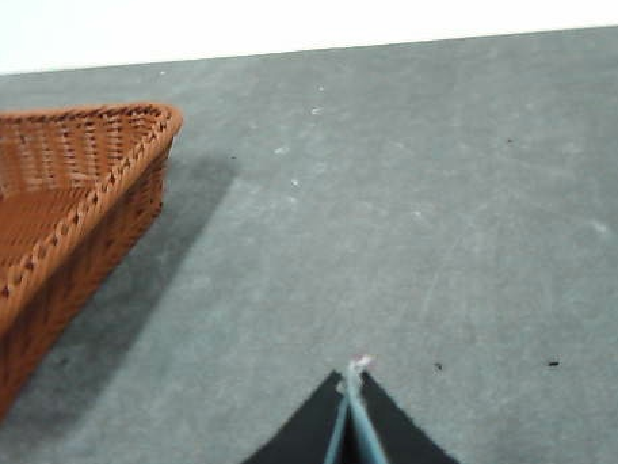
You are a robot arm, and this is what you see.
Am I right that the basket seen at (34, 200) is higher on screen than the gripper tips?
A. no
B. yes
B
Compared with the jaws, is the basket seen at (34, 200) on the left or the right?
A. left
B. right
A
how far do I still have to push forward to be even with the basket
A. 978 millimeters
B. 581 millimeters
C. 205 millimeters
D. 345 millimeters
D
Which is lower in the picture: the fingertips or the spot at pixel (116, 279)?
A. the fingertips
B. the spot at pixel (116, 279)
A
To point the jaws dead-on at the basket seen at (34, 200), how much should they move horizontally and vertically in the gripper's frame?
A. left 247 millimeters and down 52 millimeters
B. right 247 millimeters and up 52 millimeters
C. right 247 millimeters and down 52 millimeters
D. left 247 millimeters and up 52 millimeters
A
